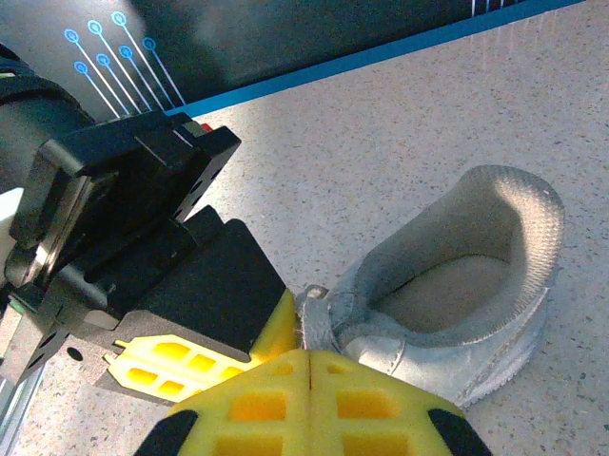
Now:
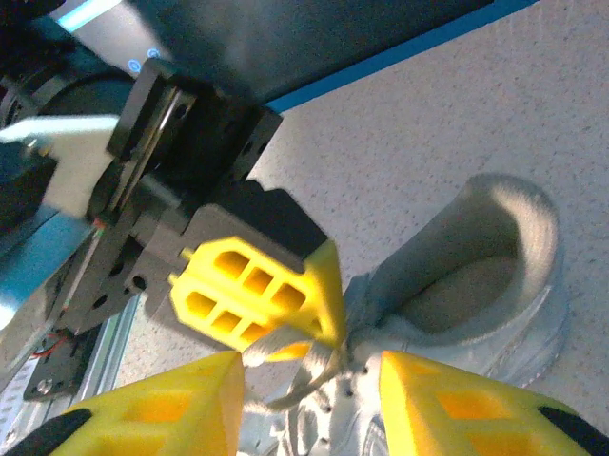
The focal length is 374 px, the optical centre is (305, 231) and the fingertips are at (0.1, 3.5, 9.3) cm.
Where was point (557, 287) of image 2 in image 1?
[552, 288]
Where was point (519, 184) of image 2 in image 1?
[526, 177]
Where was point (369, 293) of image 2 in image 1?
[355, 286]
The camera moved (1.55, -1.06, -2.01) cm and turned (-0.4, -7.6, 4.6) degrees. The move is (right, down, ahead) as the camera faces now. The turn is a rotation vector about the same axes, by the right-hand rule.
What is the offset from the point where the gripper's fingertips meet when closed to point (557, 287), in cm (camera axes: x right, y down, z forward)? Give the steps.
Match in image 1: (552, 288)
Lens distortion: small
Corrected for the turn = (552, 288) rotated by (0.4, 7.6, -4.6) degrees = (635, 267)
Disparity in x = 635 − 557 = 78 px
Pixels from centre = 635 − 305 = 330 px
Depth = (focal length × move right − pixels from centre × move ahead) / disparity = (374 × 1.55 − 330 × (-2.01)) / 78 = (579.7 − (-663.3)) / 78 = 1243 / 78 = 15.9 cm
Right of the camera = (x − centre x) × depth / focal length = (557 − 305) × 15.9 / 374 = 10.7 cm
Down from the camera = (y − centre y) × depth / focal length = (287 − 231) × 15.9 / 374 = 2.4 cm
From the fingertips = (right, down, depth) − fingertips = (10.7, 2.4, 15.9) − (0.1, 3.5, 9.3) = (10.6, -1.1, 6.6) cm
Between the fingers? no
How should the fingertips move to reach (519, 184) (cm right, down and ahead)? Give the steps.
Match in image 1: (526, 177)
Lens distortion: small
Corrected for the turn = (526, 177) rotated by (0.4, 7.6, -4.6) degrees = (593, 148)
Disparity in x = 593 − 519 = 74 px
Pixels from centre = 593 − 305 = 288 px
Depth = (focal length × move right − pixels from centre × move ahead) / disparity = (374 × 1.55 − 288 × (-2.01)) / 74 = (579.7 − (-578.88)) / 74 = 1158.58 / 74 = 15.7 cm
Right of the camera = (x − centre x) × depth / focal length = (519 − 305) × 15.7 / 374 = 9.0 cm
Down from the camera = (y − centre y) × depth / focal length = (184 − 231) × 15.7 / 374 = -2.0 cm
From the fingertips = (right, down, depth) − fingertips = (9.0, -2.0, 15.7) − (0.1, 3.5, 9.3) = (8.9, -5.5, 6.4) cm
Between the fingers? no
